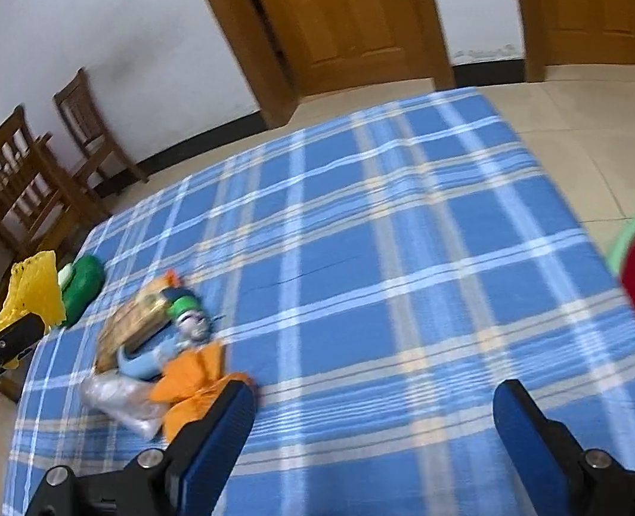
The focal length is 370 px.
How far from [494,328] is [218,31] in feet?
6.103

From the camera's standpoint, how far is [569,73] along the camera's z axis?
132.0cm

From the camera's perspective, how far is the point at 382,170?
0.918 feet

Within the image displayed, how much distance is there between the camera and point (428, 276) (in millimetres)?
194

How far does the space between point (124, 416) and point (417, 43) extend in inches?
74.18

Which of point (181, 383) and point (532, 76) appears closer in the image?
point (181, 383)

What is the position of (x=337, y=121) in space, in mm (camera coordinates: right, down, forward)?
(18, -147, 375)

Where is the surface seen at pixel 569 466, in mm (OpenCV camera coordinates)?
(54, 46, 57)

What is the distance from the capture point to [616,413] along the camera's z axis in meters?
0.104

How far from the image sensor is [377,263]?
0.216 metres

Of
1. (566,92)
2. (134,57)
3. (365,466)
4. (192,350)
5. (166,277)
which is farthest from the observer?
(134,57)

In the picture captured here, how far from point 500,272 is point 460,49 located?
160.1 cm

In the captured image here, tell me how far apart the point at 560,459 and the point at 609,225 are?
1000 mm

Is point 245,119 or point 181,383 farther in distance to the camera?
point 245,119

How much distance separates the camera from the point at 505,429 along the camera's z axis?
9.0 cm

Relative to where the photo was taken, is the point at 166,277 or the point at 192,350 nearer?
the point at 192,350

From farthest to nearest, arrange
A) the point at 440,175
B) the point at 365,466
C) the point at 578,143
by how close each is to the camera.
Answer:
the point at 578,143, the point at 440,175, the point at 365,466

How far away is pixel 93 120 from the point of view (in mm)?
1886

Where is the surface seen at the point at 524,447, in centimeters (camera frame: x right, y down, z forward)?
(5.3, 4.9, 7.5)

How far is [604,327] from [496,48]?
1657 millimetres

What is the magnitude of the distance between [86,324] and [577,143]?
138.9 centimetres

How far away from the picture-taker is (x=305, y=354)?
193 millimetres

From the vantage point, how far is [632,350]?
0.116 m
